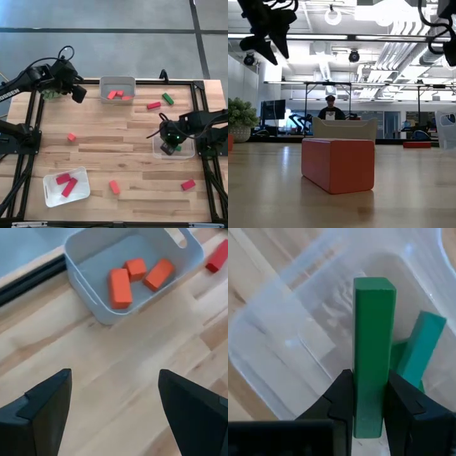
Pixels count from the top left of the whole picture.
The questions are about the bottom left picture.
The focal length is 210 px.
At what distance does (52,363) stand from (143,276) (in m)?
0.23

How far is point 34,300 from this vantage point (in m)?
0.33

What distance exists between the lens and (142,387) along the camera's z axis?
1.119 ft

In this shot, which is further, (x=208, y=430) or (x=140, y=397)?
(x=140, y=397)

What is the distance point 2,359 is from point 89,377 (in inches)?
5.33

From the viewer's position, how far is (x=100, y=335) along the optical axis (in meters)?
0.34

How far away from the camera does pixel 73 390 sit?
1.033 ft

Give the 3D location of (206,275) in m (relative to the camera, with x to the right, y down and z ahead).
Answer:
(0.184, -0.133, 0.423)

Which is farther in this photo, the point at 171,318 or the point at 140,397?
the point at 171,318

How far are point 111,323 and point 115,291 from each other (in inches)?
2.03

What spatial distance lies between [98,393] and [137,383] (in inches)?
2.60

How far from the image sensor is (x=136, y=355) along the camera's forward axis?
0.35 metres

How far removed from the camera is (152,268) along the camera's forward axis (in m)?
0.39

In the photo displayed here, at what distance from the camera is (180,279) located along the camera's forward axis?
0.41m

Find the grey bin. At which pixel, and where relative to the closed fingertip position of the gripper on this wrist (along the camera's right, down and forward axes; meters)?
(86, 288), offset (-0.043, -0.098, 0.190)

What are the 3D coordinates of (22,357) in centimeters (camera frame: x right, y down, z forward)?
(-14.1, 2.5, 30.7)

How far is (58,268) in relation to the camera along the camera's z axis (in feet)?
1.12

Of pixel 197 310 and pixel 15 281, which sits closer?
pixel 15 281
